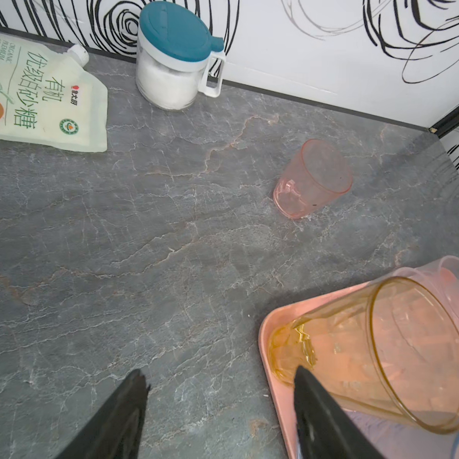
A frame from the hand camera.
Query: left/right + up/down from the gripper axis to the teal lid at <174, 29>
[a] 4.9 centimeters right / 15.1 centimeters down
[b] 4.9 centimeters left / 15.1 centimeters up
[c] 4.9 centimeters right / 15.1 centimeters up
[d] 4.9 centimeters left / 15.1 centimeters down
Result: [b] 4.9 centimeters left / 15.1 centimeters up
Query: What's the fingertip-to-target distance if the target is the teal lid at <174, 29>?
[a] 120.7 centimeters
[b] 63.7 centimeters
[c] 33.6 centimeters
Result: [c] 33.6 centimeters
